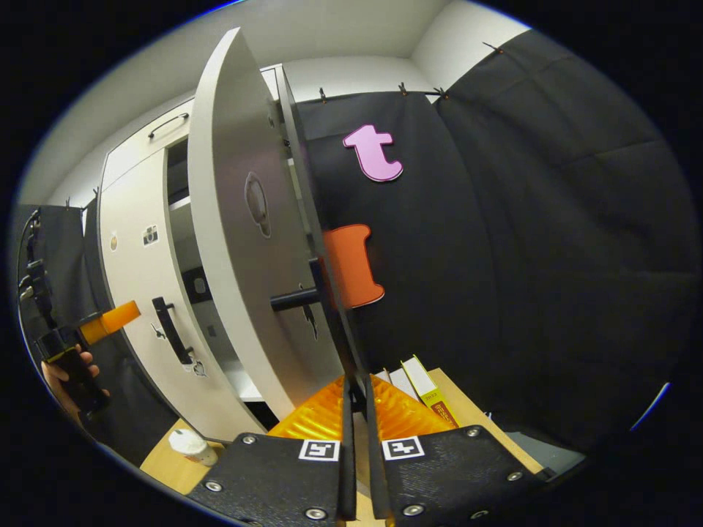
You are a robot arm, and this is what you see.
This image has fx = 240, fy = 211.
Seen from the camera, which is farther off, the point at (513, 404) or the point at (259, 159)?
the point at (513, 404)
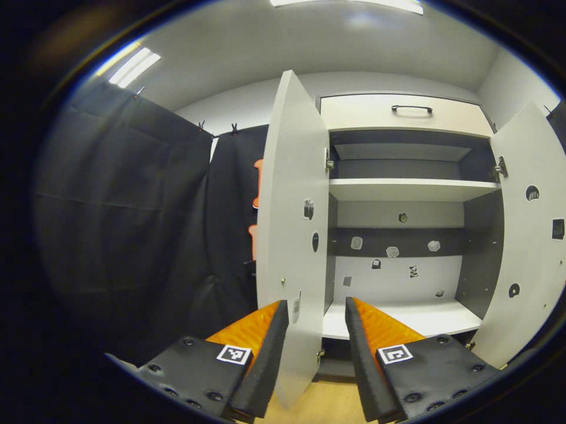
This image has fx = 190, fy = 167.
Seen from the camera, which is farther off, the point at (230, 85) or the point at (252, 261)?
the point at (230, 85)
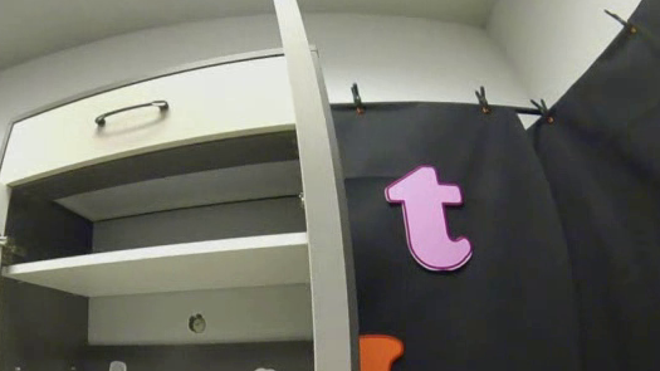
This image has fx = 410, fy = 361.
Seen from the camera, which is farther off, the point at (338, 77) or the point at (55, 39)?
the point at (55, 39)
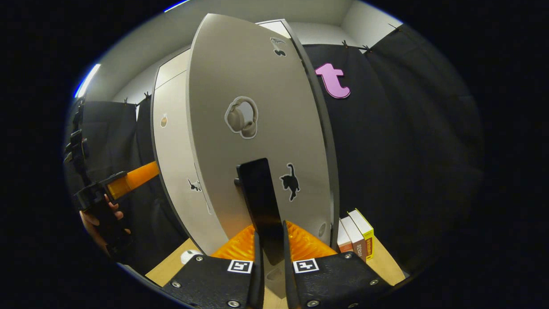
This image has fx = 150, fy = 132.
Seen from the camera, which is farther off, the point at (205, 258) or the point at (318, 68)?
the point at (318, 68)
